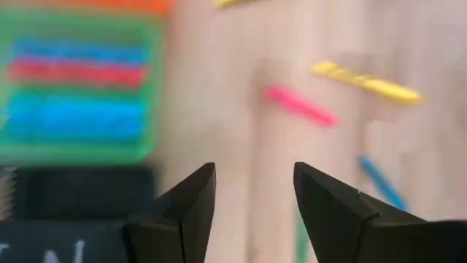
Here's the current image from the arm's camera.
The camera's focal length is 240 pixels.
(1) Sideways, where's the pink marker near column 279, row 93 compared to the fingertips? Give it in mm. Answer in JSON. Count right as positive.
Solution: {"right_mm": 38}
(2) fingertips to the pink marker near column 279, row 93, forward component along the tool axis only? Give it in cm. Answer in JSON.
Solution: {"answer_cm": 16.3}
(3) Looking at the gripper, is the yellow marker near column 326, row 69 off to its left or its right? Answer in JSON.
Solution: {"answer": "right"}
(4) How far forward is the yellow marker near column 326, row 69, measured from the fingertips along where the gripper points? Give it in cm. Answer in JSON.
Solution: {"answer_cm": 18.2}
